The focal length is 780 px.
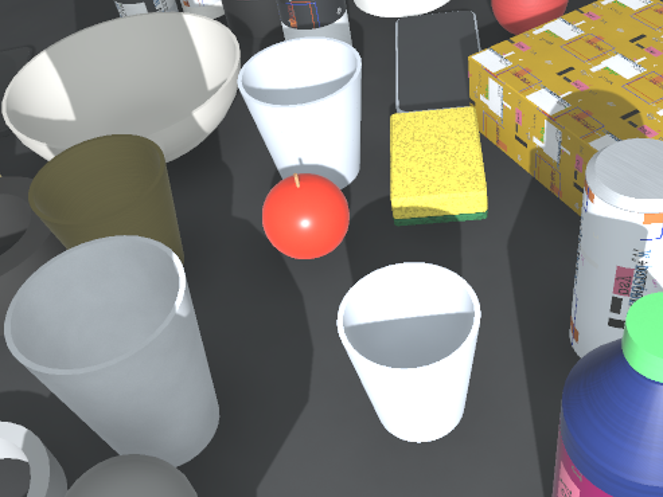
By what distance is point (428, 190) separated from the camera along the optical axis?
0.538m

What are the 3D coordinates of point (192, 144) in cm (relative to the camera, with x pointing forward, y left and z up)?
(61.4, 10.7, 8.1)

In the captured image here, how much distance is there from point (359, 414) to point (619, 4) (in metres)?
0.381

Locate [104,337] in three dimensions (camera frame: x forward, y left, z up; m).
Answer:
(0.450, 0.129, -0.051)

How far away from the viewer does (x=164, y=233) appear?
51.9cm

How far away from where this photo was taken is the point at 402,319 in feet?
1.432

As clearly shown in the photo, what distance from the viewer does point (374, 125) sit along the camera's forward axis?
2.108 feet

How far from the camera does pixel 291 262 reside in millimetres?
546

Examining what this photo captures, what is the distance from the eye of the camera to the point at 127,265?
0.428 meters

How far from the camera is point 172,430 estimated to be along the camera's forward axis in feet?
1.369

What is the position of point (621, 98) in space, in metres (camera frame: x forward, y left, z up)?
(0.515, -0.194, 0.100)

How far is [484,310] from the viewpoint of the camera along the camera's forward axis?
19.21 inches

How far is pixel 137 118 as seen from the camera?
0.696 meters

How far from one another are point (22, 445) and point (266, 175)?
0.272 m

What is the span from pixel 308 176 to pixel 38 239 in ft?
0.607

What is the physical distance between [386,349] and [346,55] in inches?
9.22
